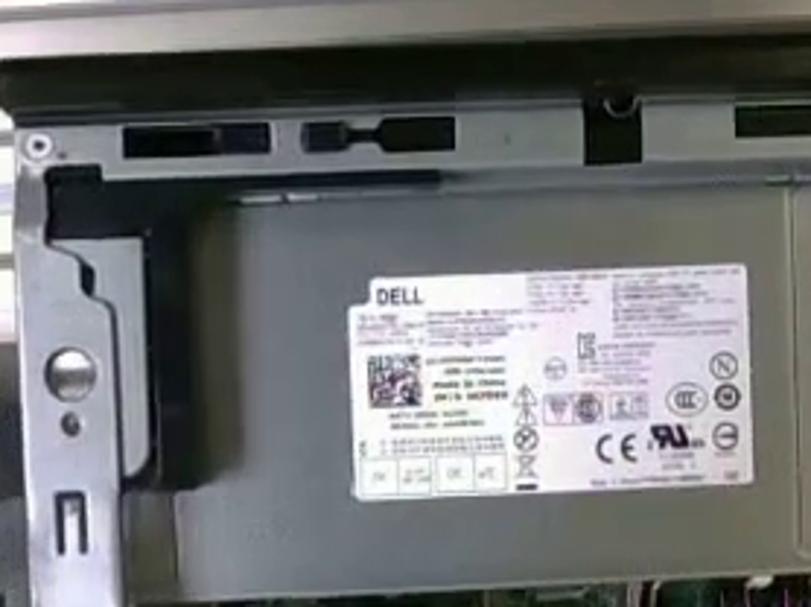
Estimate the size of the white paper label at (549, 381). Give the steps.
True span ≈ 7.7 cm
Endpoints: (350, 389), (747, 374)
Apparent span = sqrt((747 - 350)^2 + (389 - 374)^2) = 397 px
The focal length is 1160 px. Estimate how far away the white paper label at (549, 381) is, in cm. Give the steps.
Distance from the camera = focal length * true span / apparent span = 1160 * 7.7 / 397 = 22.5 cm
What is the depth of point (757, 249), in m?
0.22
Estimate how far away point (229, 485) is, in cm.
22.2
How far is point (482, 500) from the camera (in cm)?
22.4
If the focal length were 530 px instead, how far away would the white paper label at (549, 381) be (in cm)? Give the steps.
Distance from the camera = focal length * true span / apparent span = 530 * 7.7 / 397 = 10.3 cm
